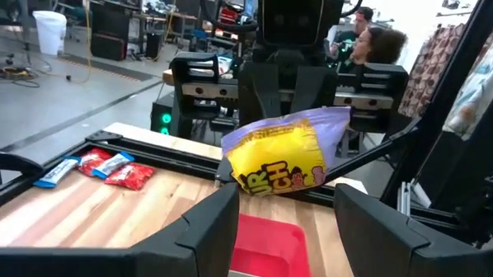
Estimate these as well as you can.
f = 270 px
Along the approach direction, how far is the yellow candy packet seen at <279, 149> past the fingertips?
~0.027 meters
